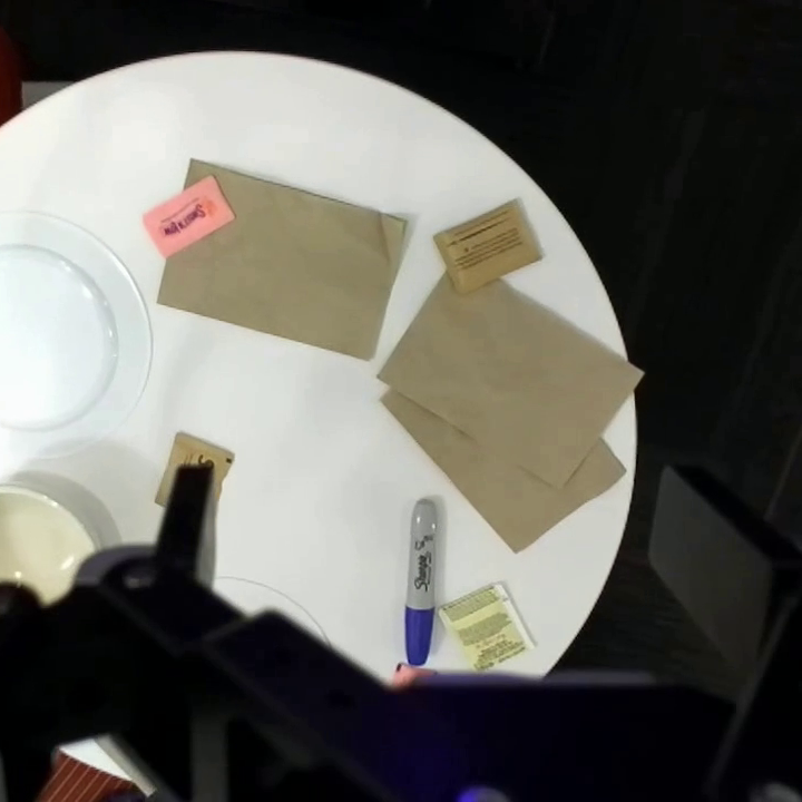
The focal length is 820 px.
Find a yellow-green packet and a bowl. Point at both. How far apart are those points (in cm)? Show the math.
Yellow-green packet: at (486, 625), depth ≈ 65.8 cm
Bowl: at (12, 540), depth ≈ 64.8 cm
Difference in the image plane ≈ 38.4 cm
Depth difference = 65.8 − 64.8 = 1.0 cm
Straight-line distance = √(difference in the image plane² + depth difference²) = √(38.4² + 1.0²) = 38.4 cm
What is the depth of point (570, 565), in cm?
64.6
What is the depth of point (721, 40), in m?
1.268
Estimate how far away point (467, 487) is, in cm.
63.4
